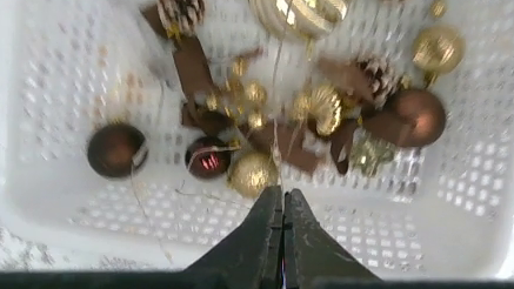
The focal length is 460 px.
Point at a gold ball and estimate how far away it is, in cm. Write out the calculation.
Location: (254, 173)
Opposite edges: (231, 187), (273, 161)
Size in the image = √((273 − 231)² + (187 − 161)²) = 49 px
True size ≈ 3.9 cm
Depth = focal length × true size ÷ size in the image = 460 × 3.9 ÷ 49 = 36.6 cm
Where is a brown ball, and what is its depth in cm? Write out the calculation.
Location: (416, 106)
Opposite edges: (407, 90), (439, 137)
Size in the image = √((439 − 407)² + (137 − 90)²) = 57 px
True size ≈ 4.2 cm
Depth = focal length × true size ÷ size in the image = 460 × 4.2 ÷ 57 = 33.9 cm
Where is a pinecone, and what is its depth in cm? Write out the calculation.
Location: (181, 4)
Opposite edges: (158, 8), (204, 8)
Size in the image = 204 − 158 = 46 px
True size ≈ 3.5 cm
Depth = focal length × true size ÷ size in the image = 460 × 3.5 ÷ 46 = 35.0 cm
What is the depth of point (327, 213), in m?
0.390
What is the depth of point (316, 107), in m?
0.349
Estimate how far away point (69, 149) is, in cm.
35.1
